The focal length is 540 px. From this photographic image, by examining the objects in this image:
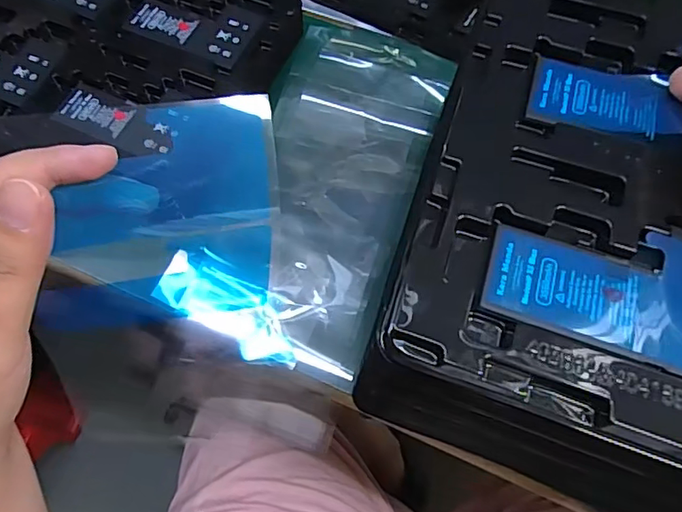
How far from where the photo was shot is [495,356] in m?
0.202

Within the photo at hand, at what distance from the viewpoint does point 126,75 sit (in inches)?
15.29

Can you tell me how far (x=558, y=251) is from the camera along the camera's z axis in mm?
224

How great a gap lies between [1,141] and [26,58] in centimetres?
7.5

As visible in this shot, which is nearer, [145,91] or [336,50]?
[145,91]

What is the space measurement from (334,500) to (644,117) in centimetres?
40.4

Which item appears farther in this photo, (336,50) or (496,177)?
(336,50)

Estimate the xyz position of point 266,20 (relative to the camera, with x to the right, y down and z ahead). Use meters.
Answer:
(-0.060, -0.189, 0.418)

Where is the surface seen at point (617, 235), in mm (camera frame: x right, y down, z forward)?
(109, -9, 224)

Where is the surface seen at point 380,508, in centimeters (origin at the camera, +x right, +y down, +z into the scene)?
(3.5, 23.8, 52.8)

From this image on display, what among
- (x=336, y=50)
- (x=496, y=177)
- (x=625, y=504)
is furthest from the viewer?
(x=336, y=50)

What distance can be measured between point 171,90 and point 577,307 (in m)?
0.315

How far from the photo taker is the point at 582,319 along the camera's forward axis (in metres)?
0.214

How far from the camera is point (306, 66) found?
0.433 m

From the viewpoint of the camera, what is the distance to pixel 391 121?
424mm

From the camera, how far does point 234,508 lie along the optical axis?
477 millimetres

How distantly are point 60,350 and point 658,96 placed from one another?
1.623ft

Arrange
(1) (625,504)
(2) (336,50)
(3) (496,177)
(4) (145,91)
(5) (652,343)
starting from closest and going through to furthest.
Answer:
(5) (652,343) → (3) (496,177) → (1) (625,504) → (4) (145,91) → (2) (336,50)

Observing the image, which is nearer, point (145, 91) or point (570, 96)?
point (570, 96)

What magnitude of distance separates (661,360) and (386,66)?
1.029 feet

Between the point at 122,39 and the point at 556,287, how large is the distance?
14.48 inches

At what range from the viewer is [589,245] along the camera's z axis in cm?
22.7

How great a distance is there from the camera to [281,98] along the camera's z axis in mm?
413
